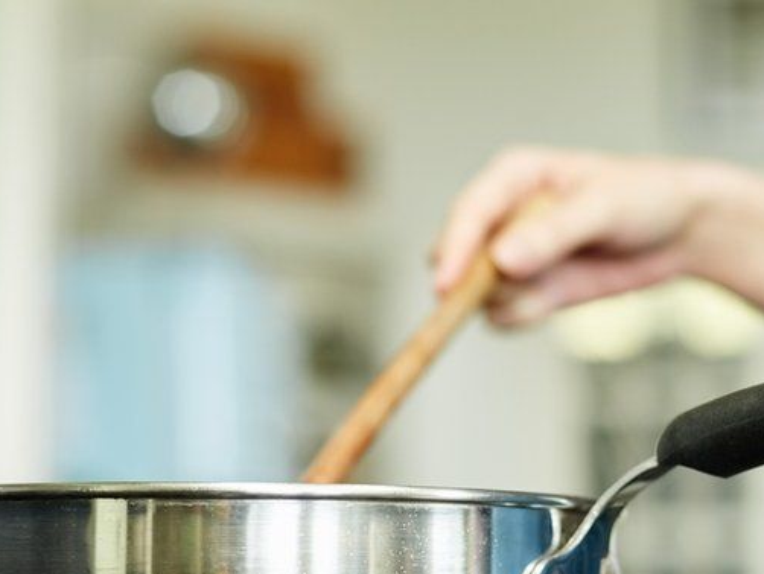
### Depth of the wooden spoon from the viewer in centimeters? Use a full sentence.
From the lens, the wooden spoon is about 91.6 cm away.

